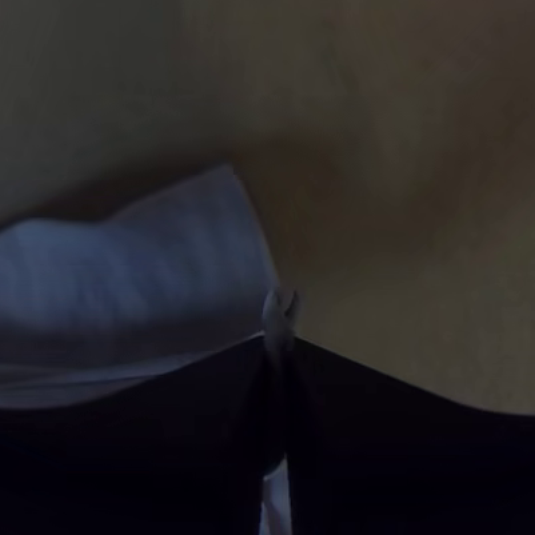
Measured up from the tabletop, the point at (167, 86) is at 0 in.
